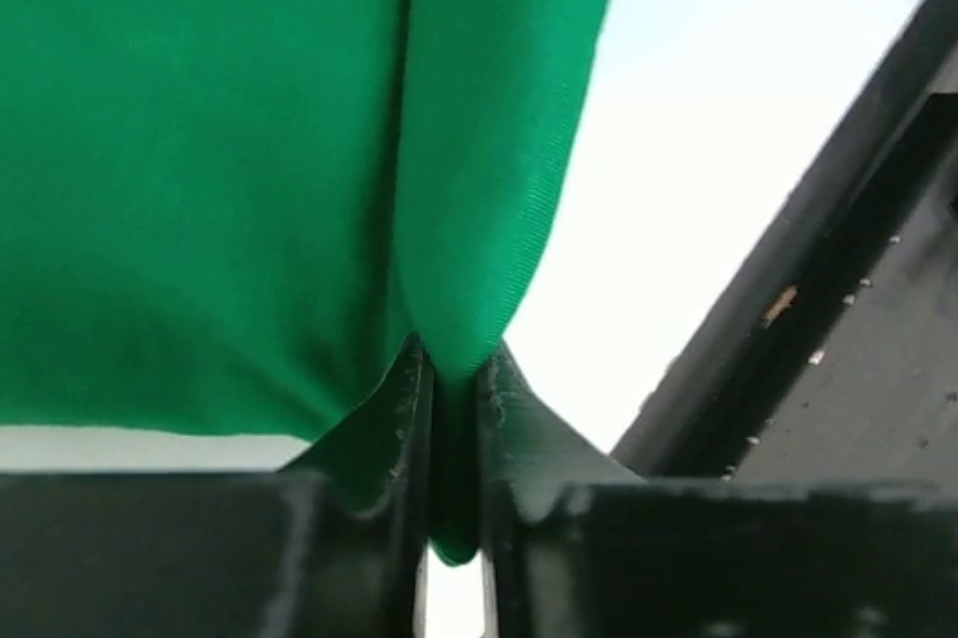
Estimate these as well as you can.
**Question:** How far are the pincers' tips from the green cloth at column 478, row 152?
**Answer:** The gap between the jaw tips and the green cloth at column 478, row 152 is about 4.2 centimetres.

